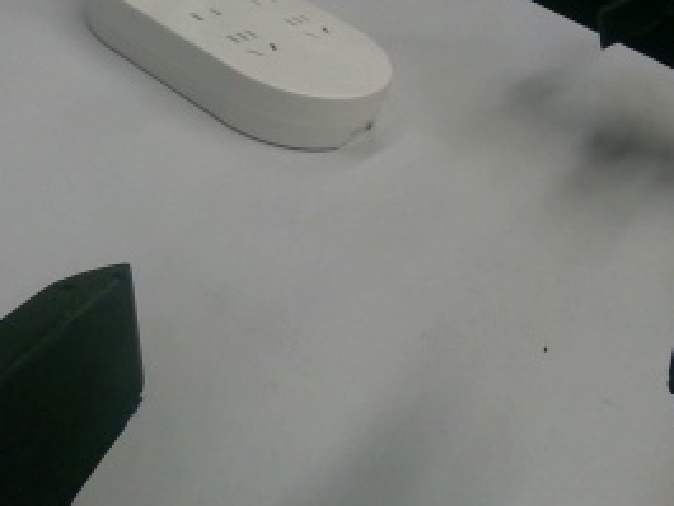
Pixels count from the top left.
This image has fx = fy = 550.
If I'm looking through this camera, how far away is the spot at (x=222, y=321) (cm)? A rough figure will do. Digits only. 19
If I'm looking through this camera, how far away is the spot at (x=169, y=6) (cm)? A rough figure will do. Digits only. 27
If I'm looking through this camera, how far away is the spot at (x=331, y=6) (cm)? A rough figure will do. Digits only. 41
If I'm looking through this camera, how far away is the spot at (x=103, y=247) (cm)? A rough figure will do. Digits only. 20
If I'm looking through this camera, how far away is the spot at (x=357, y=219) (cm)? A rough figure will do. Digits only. 24
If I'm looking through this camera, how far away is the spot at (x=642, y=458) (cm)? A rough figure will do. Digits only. 19
